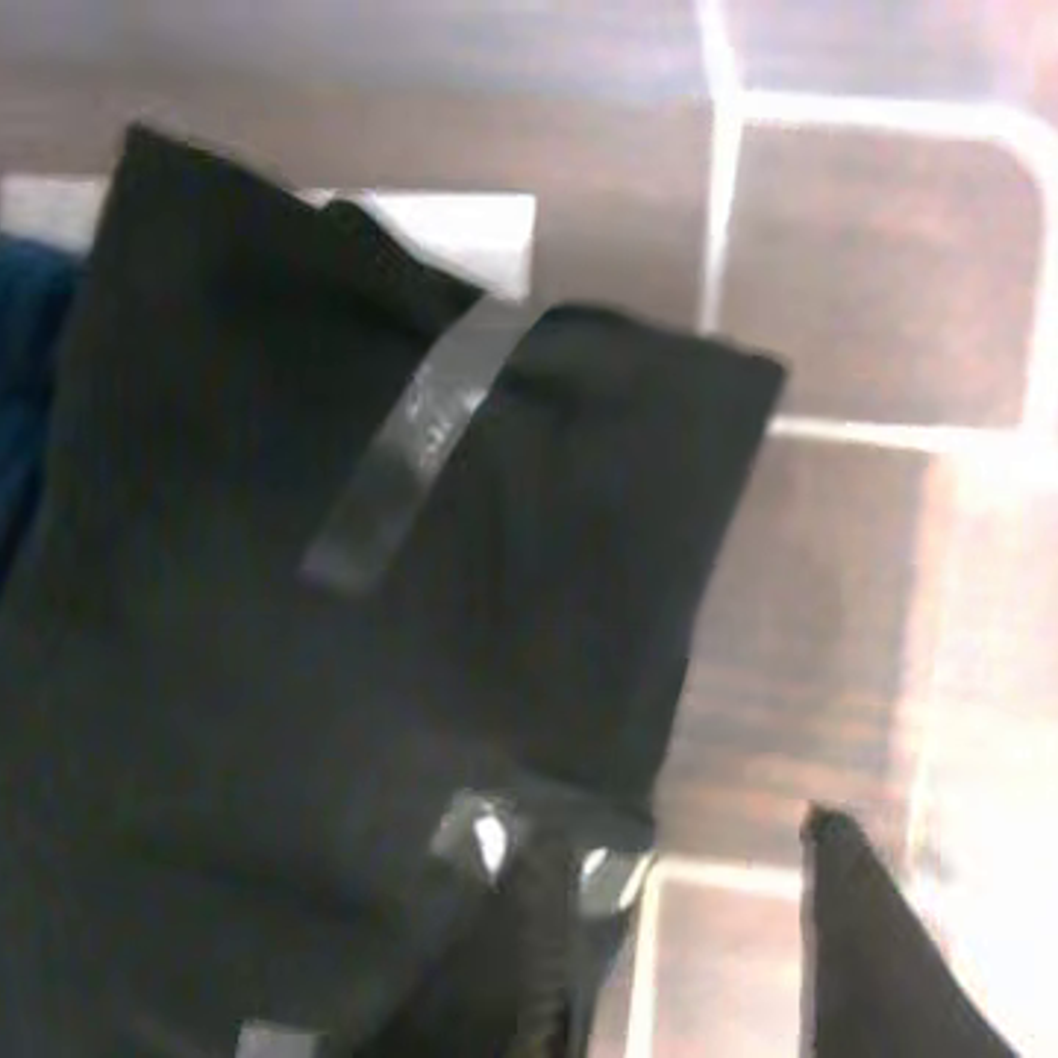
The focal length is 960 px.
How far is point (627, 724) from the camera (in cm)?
17.4
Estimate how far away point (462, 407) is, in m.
0.175
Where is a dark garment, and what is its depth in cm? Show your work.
Location: (224, 724)
Edge pixels: (7, 589), (651, 792)
Apparent size = sqrt((651 - 7)^2 + (792 - 589)^2) = 675 px
True size ≈ 12.3 cm
Depth = focal length * true size / apparent size = 960 * 12.3 / 675 = 17.5 cm
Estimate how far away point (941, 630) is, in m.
0.217
